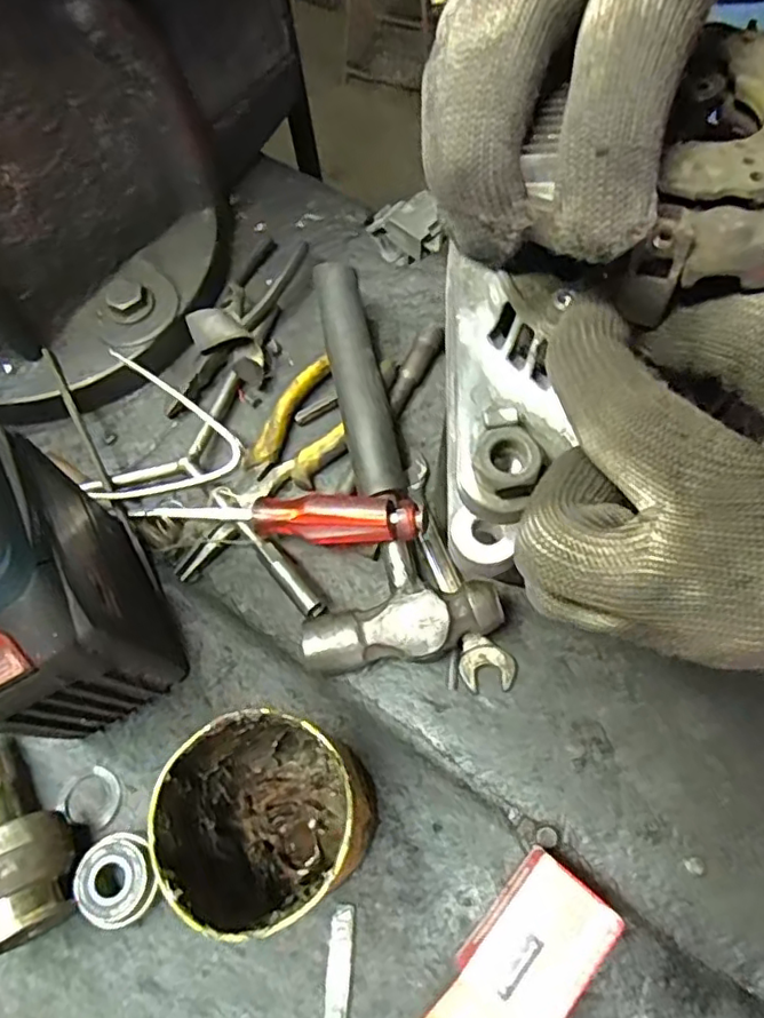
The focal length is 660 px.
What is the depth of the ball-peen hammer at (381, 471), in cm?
37.8
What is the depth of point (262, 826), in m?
0.254
